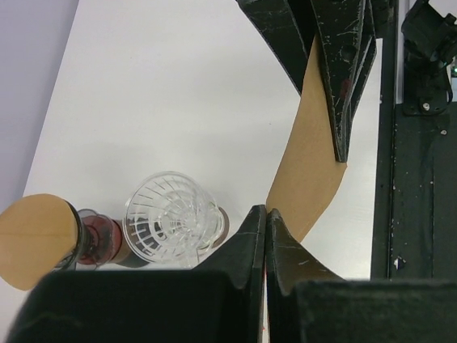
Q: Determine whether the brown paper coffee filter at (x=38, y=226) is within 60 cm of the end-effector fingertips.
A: Yes.
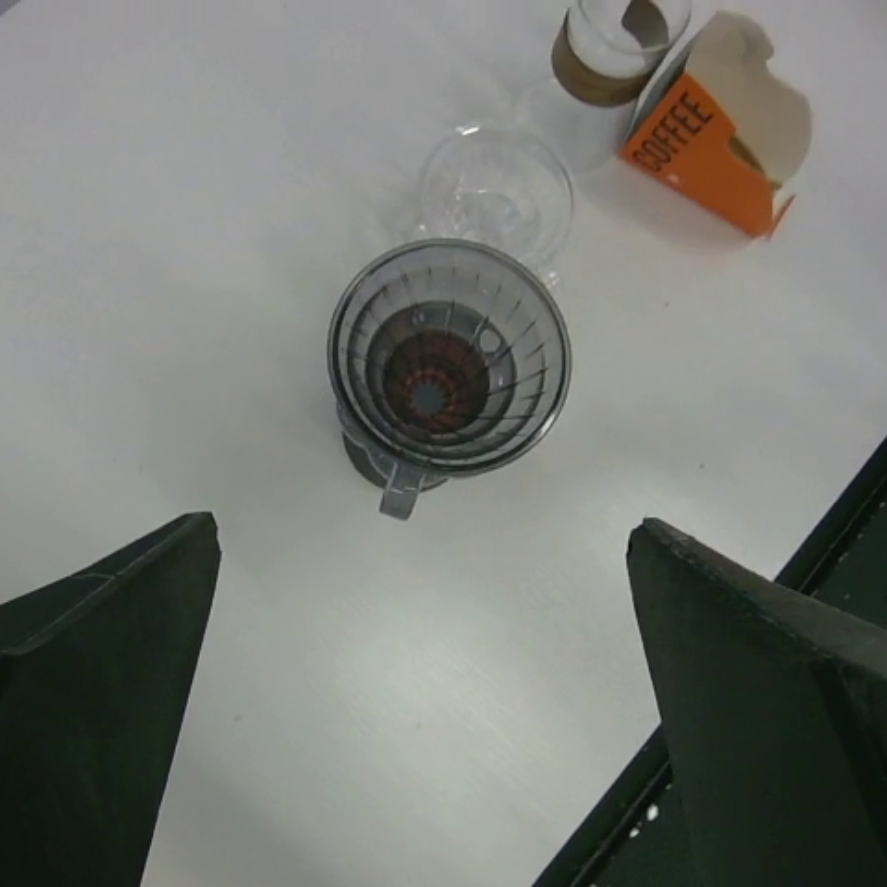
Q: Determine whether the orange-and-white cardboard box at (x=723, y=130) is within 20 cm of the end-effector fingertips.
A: No.
